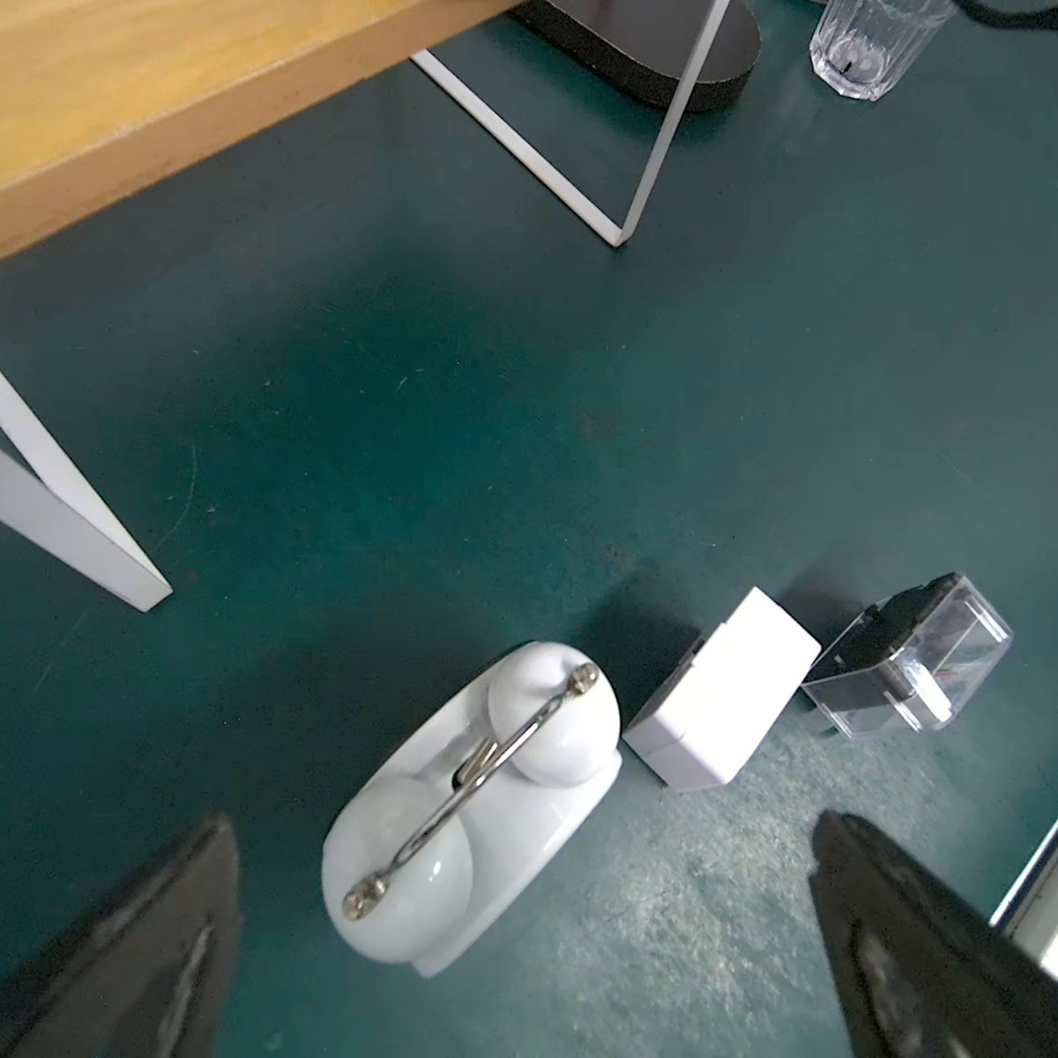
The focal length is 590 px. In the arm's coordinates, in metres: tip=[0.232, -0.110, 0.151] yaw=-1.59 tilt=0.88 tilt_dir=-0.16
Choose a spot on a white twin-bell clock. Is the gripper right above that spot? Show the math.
White twin-bell clock: pixel (474, 805)
Spot straight below the gripper: (498, 826)
Offset right in the picture ≈ -0.006 m
Offset up in the picture ≈ 0.005 m
Picture right, in the arm's axes = (cos(yaw), sin(yaw)) = (cos(-1.59), sin(-1.59)) = (-0.019, -1.000)
Picture up, in the arm's axes = (-sin(yaw), cos(yaw)) = (1.000, -0.019)
Move = offset right × picture right + offset up × picture up = -0.006 × (-0.019, -1.000) + 0.005 × (1.000, -0.019) = (0.005, 0.006) m
Target = tip + move = (0.232, -0.110) + (0.005, 0.006) = (0.237, -0.104) m
Distance to move = √(0.005² + 0.006²) = 0.008 m
Lined up (within 0.02 m)? 0.008 < 0.02, so yes
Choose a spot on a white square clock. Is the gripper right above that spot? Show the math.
White square clock: pixel (723, 704)
Spot straight below the gripper: (498, 826)
Offset right in the picture ≈ 0.077 m
Offset up in the picture ≈ 0.031 m
Picture right, in the arm's axes = (cos(yaw), sin(yaw)) = (cos(-1.59), sin(-1.59)) = (-0.019, -1.000)
Picture up, in the arm's axes = (-sin(yaw), cos(yaw)) = (1.000, -0.019)
Move = offset right × picture right + offset up × picture up = 0.077 × (-0.019, -1.000) + 0.031 × (1.000, -0.019) = (0.030, -0.078) m
Target = tip + move = (0.232, -0.110) + (0.030, -0.078) = (0.262, -0.188) m
Distance to move = √(0.030² + (-0.078)²) = 0.084 m
Lined up (within 0.02 m)? 0.084 ≥ 0.02, so no
